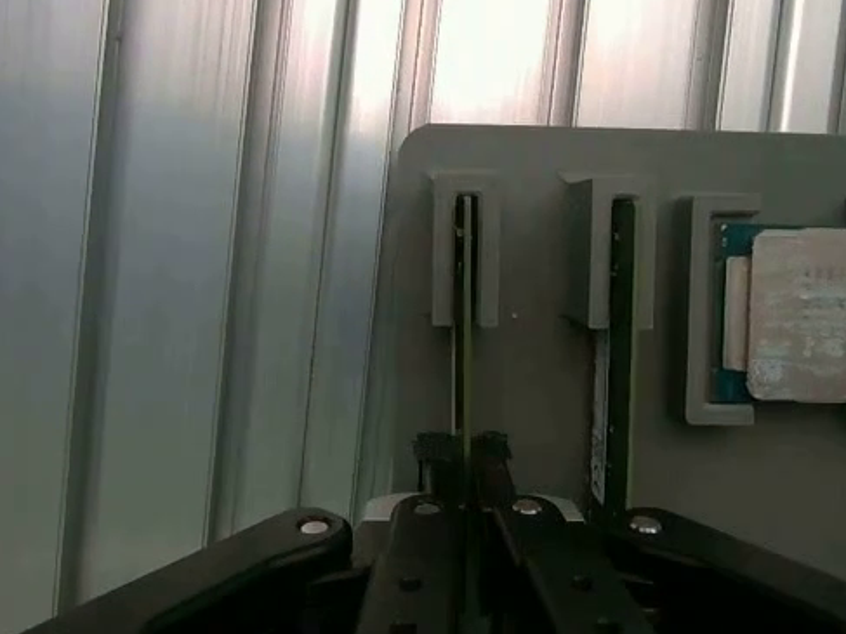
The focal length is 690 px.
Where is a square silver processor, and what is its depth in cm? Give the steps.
Location: (826, 317)
Edges: (829, 230), (829, 402)
Apparent size = 402 - 230 = 172 px
Physical size ≈ 4.2 cm
Distance from the camera = focal length * physical size / apparent size = 690 * 4.2 / 172 = 16.8 cm
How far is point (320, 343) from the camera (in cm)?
18.5
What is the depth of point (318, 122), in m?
0.185
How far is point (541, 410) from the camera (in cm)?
17.6
